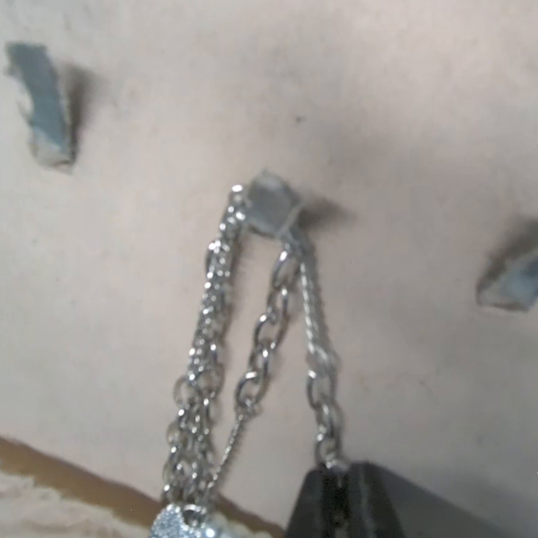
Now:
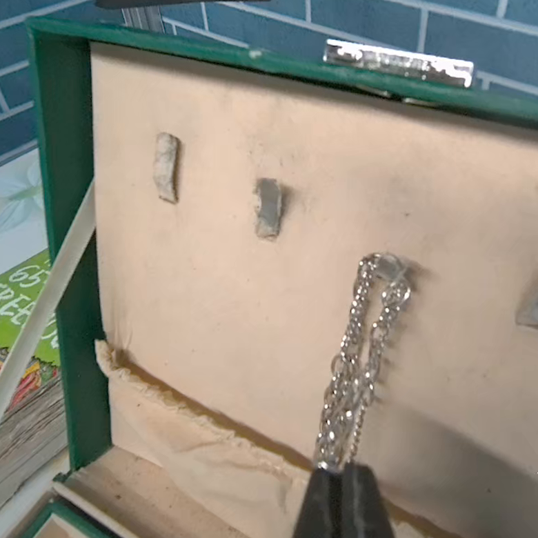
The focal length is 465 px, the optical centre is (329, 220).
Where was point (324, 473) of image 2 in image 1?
on the gripper
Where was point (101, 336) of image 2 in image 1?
out of view
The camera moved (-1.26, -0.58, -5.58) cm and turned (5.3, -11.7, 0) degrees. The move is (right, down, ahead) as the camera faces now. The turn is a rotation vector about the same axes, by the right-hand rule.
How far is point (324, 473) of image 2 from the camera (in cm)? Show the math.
Match in image 1: it moves with the camera, so can't triangulate
Depth by eye ≈ 8.9 cm
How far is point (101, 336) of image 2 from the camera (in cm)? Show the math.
Match in image 1: out of view, so can't triangulate
Depth by eye ≈ 18.6 cm
